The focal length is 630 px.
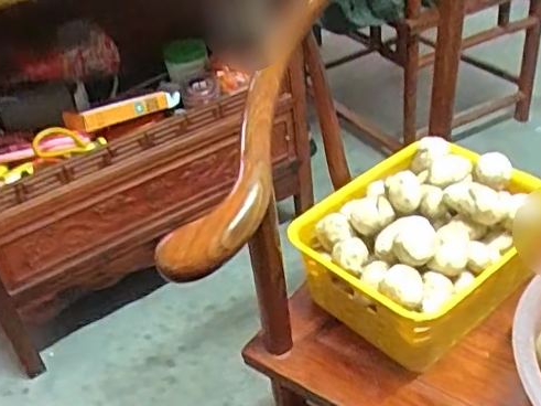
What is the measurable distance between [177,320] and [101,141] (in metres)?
0.417

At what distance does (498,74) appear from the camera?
1553mm

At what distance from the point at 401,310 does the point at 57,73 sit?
802mm

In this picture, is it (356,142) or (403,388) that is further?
(356,142)

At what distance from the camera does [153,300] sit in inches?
51.16

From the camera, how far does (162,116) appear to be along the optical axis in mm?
1123

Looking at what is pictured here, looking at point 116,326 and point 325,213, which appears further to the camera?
point 116,326

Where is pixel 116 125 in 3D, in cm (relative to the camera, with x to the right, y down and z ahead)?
(-27.3, -13.8, 110.7)

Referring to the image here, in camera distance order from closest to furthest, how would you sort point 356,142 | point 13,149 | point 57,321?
point 13,149 → point 57,321 → point 356,142

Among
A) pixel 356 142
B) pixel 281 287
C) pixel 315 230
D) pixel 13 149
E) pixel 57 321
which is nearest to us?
pixel 281 287

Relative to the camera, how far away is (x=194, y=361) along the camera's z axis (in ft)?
3.837

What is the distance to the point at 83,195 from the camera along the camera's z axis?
41.91 inches

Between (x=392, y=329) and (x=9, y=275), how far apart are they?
0.703 meters

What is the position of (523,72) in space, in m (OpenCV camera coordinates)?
(0.630, -0.324, 1.558)

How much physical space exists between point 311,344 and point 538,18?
3.714 ft

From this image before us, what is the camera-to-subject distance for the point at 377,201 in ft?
2.166

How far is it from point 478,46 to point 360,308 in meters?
0.989

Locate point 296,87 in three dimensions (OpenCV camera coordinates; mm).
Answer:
(48, -211, 1145)

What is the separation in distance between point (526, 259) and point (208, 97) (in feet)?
2.356

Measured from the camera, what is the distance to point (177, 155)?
1.122 metres

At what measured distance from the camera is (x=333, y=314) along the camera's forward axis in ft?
2.249

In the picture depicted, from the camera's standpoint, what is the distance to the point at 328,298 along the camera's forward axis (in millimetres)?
685

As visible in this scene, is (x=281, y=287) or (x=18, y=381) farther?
(x=18, y=381)
